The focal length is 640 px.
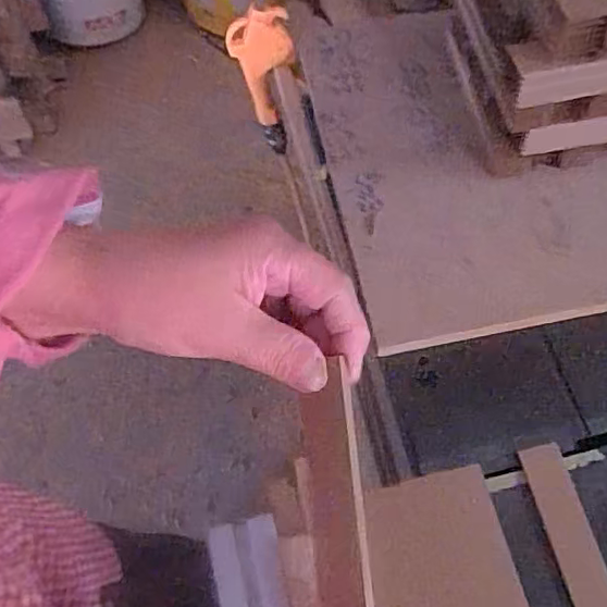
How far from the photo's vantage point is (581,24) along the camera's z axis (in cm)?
39.0

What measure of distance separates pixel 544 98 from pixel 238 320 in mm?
285

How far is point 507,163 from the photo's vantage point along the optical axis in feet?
1.662

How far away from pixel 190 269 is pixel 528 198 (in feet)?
1.077

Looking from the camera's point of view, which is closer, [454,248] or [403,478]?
[403,478]

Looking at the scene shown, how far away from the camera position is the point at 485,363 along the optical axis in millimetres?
452

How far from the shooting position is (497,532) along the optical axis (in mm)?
404

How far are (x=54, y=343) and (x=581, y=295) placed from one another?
356mm

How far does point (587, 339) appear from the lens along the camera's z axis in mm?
453

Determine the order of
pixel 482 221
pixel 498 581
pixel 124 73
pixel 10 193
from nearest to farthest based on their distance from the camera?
pixel 10 193, pixel 498 581, pixel 482 221, pixel 124 73

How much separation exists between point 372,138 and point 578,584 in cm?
36.5

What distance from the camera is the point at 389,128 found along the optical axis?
1.742ft

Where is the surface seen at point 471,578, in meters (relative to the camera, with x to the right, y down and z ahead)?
(0.106, 0.174, 0.390)

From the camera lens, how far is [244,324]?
0.269m

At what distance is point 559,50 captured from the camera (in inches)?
15.74

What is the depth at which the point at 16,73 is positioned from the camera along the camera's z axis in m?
1.535

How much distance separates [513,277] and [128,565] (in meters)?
0.326

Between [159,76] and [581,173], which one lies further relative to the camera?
[159,76]

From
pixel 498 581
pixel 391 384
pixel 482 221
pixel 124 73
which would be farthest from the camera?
pixel 124 73

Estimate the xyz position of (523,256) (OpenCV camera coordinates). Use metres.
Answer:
(0.167, -0.036, 0.475)

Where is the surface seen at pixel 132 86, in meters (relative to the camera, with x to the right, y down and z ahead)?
(-0.432, -0.550, 1.677)

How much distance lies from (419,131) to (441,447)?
0.262m

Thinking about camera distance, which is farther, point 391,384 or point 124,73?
point 124,73
